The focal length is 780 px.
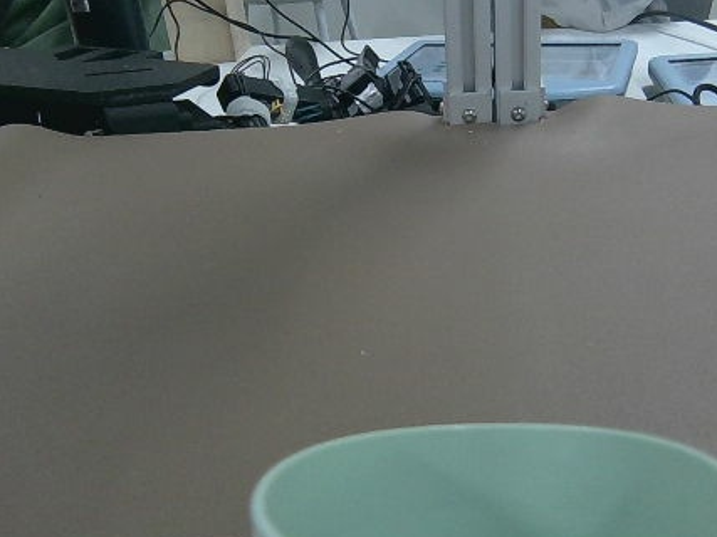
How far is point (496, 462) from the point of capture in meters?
0.171

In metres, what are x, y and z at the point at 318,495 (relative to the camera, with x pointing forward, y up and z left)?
(0.163, -0.047, 0.008)

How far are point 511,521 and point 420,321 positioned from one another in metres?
0.167

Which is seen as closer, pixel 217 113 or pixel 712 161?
pixel 712 161

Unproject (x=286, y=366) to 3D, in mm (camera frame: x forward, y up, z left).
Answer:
(318, -39, 29)

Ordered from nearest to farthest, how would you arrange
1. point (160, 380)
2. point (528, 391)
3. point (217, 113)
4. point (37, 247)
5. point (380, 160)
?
point (528, 391), point (160, 380), point (37, 247), point (380, 160), point (217, 113)

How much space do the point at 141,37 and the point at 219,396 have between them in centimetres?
59.9

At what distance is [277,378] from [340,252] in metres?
0.102

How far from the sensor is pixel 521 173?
0.458 metres

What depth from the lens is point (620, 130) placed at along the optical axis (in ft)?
1.621

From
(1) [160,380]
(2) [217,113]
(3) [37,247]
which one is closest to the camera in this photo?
(1) [160,380]

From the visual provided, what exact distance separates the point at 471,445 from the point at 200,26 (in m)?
1.080

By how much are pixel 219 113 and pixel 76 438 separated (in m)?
0.478

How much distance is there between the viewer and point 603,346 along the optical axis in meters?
0.305

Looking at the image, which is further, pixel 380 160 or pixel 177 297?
pixel 380 160

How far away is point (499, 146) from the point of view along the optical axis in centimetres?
49.1

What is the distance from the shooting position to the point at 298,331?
1.114ft

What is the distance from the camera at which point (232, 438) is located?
0.934 ft

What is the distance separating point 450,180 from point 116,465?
25.5cm

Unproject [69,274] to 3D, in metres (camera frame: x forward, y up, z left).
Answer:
(0.406, -0.003, 0.144)

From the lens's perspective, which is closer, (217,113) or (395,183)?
(395,183)

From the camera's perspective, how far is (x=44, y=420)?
306mm

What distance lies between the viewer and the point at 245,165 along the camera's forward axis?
0.513m
